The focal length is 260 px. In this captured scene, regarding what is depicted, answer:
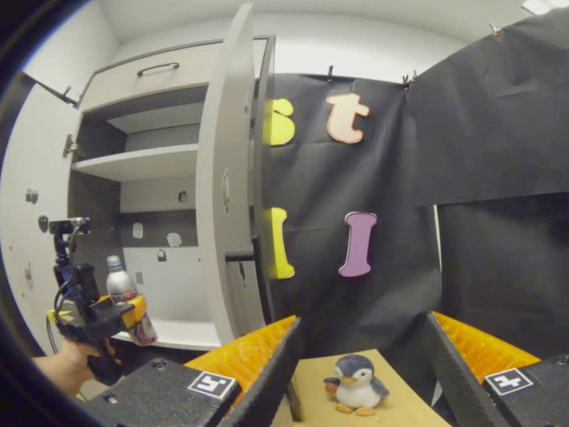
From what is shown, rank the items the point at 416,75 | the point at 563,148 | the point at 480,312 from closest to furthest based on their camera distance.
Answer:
the point at 563,148 < the point at 480,312 < the point at 416,75

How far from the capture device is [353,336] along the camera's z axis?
1.009m

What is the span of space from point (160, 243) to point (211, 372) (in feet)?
2.394

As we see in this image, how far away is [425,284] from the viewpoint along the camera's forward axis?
96.6cm

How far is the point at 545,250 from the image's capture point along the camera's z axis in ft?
1.291

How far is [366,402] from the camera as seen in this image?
1.655 feet

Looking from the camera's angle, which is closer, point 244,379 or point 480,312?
point 244,379

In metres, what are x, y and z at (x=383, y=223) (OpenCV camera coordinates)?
(0.408, 0.045, 0.990)

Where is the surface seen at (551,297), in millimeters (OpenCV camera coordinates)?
(690, 269, 354)

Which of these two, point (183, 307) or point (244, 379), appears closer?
point (244, 379)

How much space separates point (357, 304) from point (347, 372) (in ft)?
1.682

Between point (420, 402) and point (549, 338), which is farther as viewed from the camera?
point (420, 402)

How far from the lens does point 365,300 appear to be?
100.5 centimetres

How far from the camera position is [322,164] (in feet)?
3.205

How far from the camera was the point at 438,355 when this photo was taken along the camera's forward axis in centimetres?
9.2

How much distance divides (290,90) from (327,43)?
0.690m

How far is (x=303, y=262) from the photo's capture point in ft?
3.220

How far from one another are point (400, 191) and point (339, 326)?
73.3 centimetres

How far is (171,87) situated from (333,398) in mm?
1056

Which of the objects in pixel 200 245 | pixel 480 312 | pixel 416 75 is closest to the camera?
pixel 200 245

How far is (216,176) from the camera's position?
8.92 inches

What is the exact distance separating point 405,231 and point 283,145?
656mm

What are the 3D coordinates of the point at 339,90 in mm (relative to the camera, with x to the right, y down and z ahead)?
(210, -626, 994)
